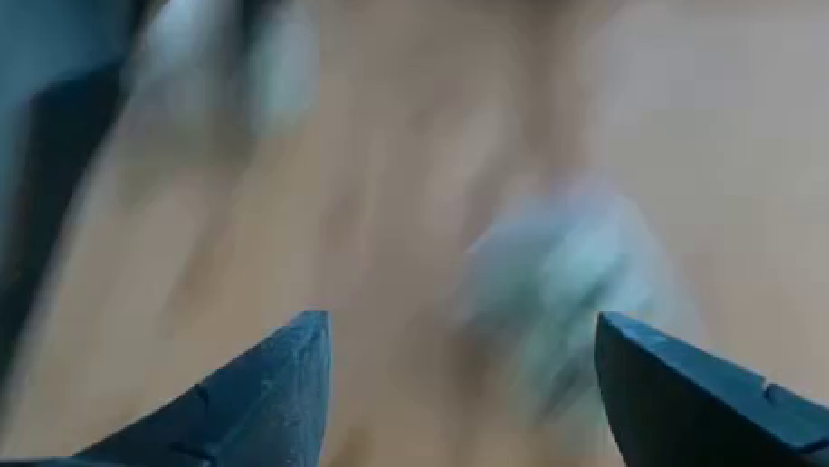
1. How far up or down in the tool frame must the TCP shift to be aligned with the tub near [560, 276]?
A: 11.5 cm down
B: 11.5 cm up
A
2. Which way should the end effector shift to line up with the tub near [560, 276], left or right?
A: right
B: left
A
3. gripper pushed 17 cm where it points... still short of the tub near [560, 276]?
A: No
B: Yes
B
